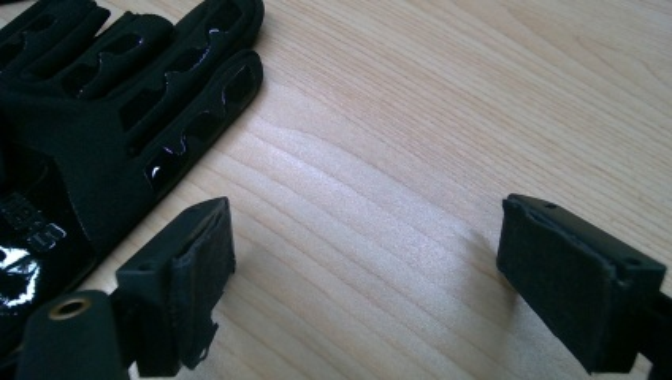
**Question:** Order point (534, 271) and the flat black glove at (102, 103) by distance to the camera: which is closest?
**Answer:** point (534, 271)

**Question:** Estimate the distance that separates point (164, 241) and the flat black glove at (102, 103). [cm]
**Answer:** 7.7 centimeters

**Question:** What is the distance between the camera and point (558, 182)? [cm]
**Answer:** 11.8 centimeters

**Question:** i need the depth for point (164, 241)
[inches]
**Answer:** 2.6 inches

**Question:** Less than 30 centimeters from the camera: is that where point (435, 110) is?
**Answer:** yes

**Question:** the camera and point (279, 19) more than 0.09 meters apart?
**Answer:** yes

